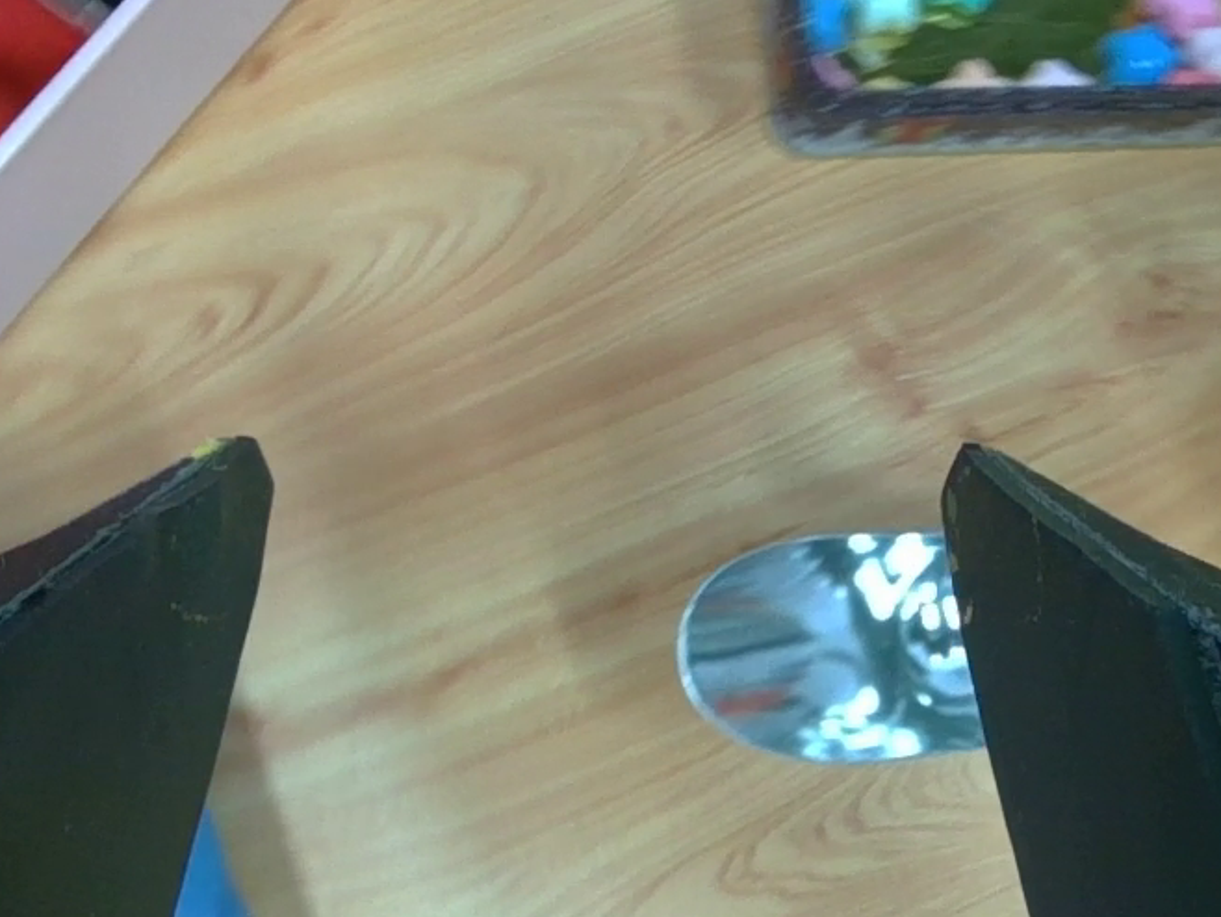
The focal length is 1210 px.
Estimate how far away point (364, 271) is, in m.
0.36
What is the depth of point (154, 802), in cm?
11.4
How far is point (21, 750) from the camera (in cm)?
8.8
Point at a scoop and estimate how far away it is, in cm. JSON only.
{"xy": [819, 646], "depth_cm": 33.3}
